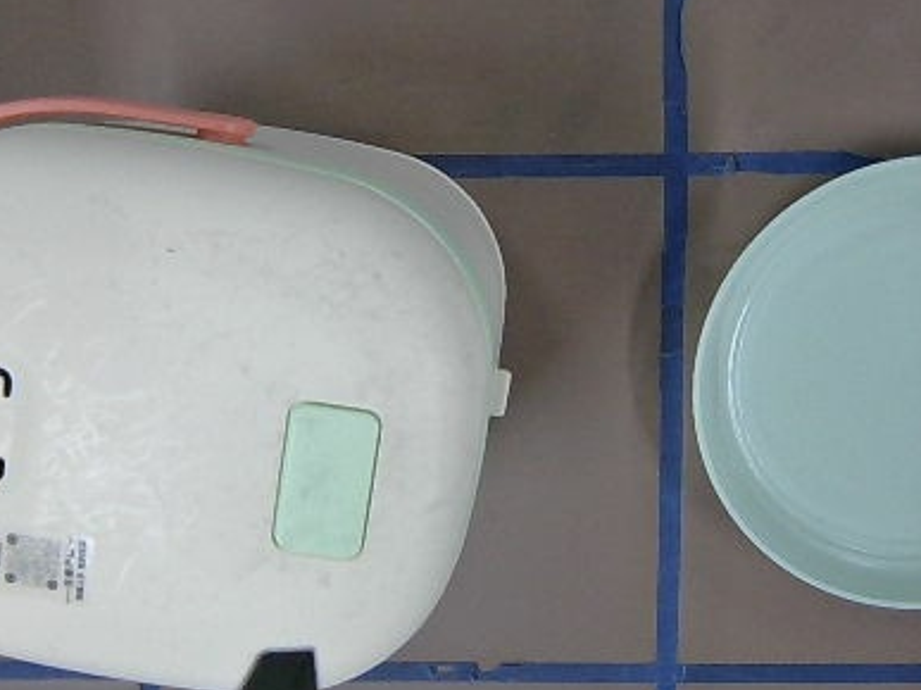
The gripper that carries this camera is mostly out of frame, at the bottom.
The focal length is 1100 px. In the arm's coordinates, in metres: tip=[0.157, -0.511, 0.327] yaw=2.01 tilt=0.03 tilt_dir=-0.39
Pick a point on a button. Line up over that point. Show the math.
Button: at (331, 438)
Where the gripper would land: (615, 310)
Offset right in the image ≈ -0.082 m
Offset up in the image ≈ -0.005 m
Image right, in the arm's axes = (cos(yaw), sin(yaw)) = (cos(2.01), sin(2.01)) = (-0.425, 0.905)
Image up, in the arm's axes = (-sin(yaw), cos(yaw)) = (-0.905, -0.425)
Move = offset right × image right + offset up × image up = -0.082 × (-0.425, 0.905) + (-0.005) × (-0.905, -0.425) = (0.039, -0.072) m
New position = tip + move = (0.157, -0.511) + (0.039, -0.072) = (0.196, -0.583) m
Length of the move = √(0.039² + (-0.072)²) = 0.082 m
Already lined up (within 0.02 m)? 0.082 ≥ 0.02, so no
